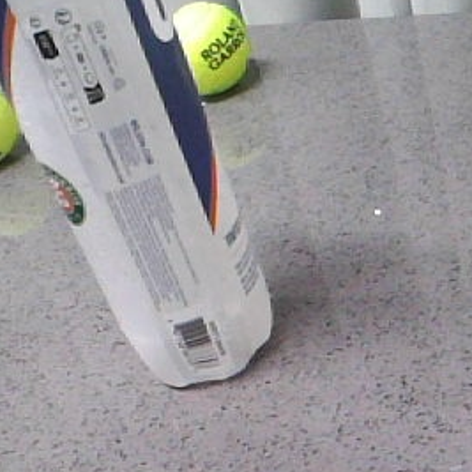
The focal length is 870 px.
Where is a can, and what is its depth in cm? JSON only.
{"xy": [68, 13], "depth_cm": 28.9}
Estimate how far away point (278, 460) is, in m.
0.372
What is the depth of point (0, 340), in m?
0.502
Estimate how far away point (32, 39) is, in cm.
29.3
